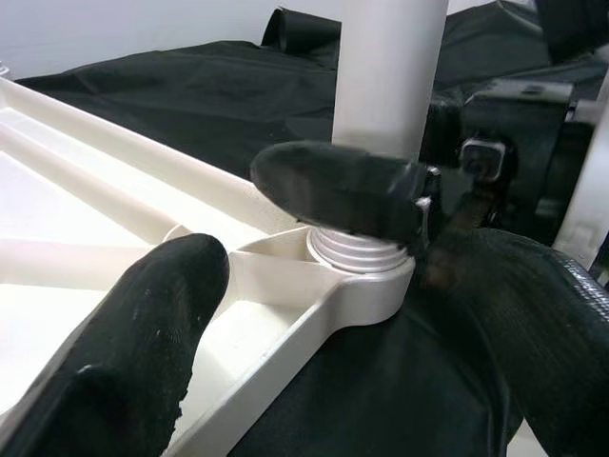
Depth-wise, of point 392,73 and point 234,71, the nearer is point 392,73.
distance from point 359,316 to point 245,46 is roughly 513 mm
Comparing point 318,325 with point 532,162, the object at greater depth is point 318,325.
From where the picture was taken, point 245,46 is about 564 mm away.
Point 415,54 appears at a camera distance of 117 mm.
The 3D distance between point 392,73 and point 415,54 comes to 9 mm.
